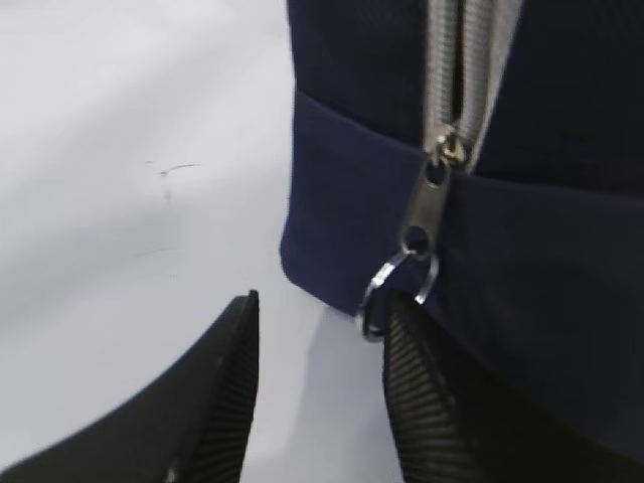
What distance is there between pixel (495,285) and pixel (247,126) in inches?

8.2

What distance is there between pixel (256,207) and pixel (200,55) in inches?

7.3

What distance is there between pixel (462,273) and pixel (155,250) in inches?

5.8

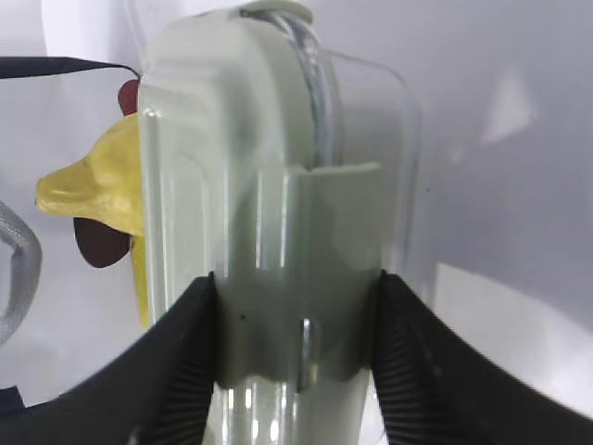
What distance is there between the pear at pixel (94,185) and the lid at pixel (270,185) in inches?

7.2

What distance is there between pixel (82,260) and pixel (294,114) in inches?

11.0

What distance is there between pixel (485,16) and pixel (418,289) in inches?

3.2

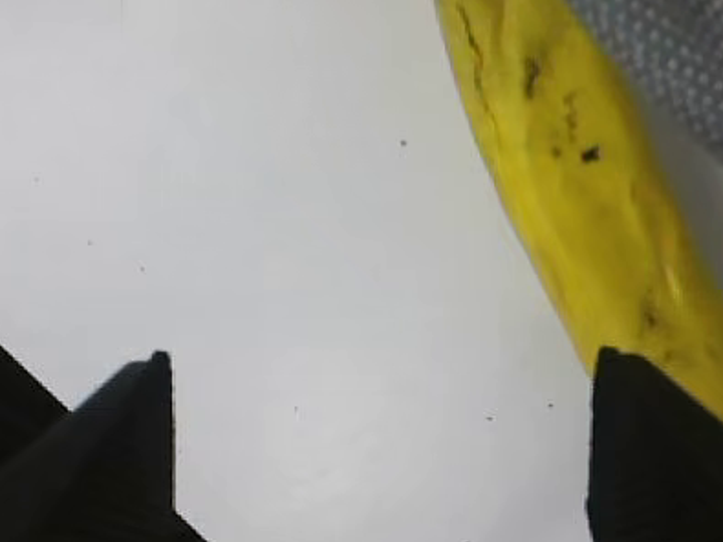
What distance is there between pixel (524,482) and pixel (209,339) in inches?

3.9

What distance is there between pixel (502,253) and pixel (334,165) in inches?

2.0

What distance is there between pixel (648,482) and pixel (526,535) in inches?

6.7

